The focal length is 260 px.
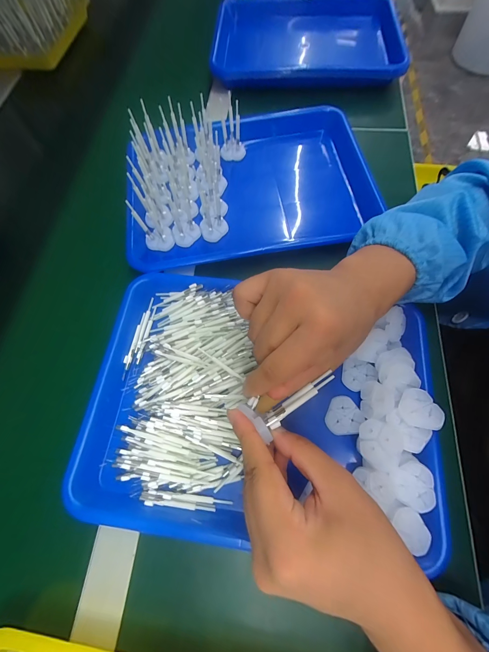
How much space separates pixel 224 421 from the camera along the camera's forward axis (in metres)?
0.263

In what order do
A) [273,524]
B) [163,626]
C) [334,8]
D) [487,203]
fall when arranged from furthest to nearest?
[334,8] → [487,203] → [163,626] → [273,524]

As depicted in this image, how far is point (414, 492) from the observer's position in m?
0.223

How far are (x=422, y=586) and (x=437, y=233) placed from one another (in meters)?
0.258

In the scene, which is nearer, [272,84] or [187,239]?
[187,239]

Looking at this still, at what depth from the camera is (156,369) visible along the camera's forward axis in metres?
0.286

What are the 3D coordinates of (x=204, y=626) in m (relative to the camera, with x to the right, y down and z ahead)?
(-0.033, 0.248, 0.216)

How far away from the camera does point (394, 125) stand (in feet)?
1.366

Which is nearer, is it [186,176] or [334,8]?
[186,176]

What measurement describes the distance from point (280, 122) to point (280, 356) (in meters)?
0.413

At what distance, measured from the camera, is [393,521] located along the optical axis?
216 millimetres

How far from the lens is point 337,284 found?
0.644 ft

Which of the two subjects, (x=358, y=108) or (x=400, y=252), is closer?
(x=400, y=252)

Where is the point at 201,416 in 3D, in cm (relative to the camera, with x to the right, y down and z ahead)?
(-4.3, 9.0, 26.0)

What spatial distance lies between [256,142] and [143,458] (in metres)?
0.459

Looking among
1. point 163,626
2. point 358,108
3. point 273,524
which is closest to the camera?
point 273,524

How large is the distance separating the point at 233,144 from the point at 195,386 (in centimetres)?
36.2

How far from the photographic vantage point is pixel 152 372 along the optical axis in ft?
0.937

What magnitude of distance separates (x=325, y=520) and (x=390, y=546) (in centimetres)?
4.1

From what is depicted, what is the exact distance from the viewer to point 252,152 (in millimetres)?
409

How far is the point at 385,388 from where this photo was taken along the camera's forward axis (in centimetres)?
25.0

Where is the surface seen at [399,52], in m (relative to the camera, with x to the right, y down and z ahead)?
(0.289, -0.511, 0.489)

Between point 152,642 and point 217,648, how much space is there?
0.171 ft
